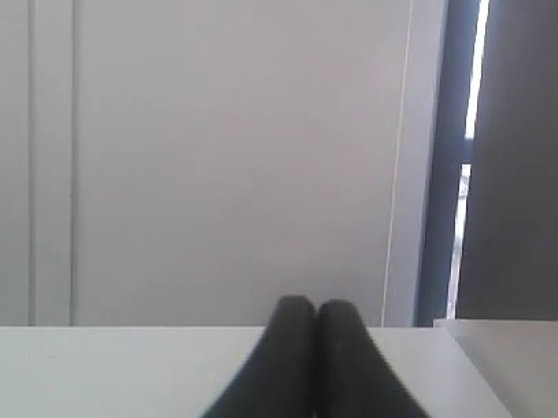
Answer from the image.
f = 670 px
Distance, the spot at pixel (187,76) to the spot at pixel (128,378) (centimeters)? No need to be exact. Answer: 49 centimeters.
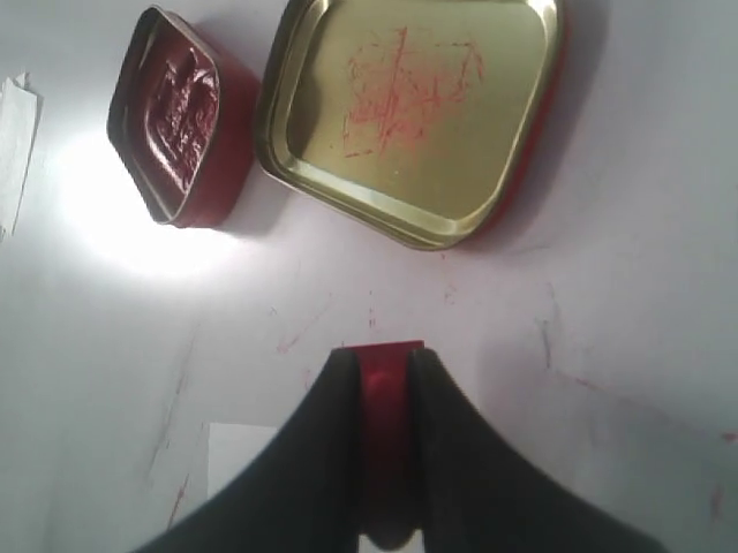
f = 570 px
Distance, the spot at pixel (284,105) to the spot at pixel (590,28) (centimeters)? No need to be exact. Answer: 13 centimeters.
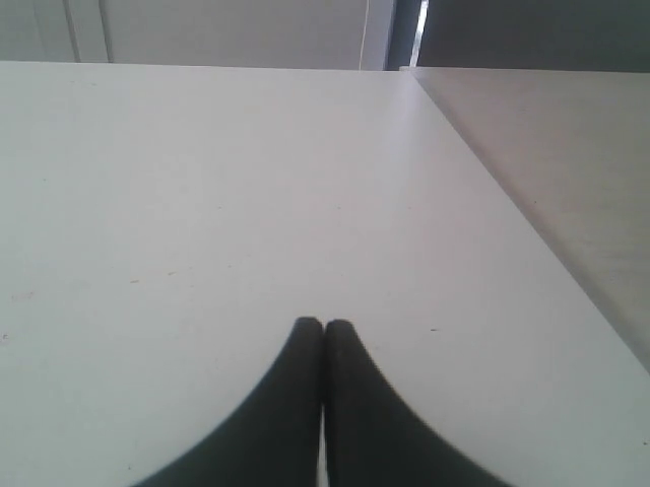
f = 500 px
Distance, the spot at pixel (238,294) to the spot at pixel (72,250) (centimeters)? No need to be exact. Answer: 13 centimeters.
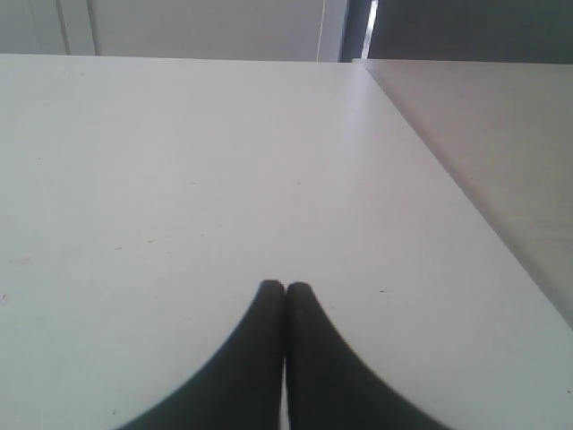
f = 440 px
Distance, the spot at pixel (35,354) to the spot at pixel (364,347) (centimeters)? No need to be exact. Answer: 20 centimeters.
